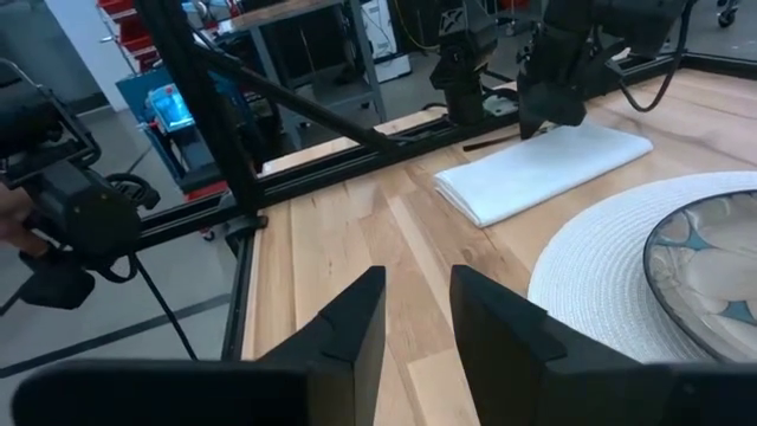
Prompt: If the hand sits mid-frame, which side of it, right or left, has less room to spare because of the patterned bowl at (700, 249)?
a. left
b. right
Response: b.

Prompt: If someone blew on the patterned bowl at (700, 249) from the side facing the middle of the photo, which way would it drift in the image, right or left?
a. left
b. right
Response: b.

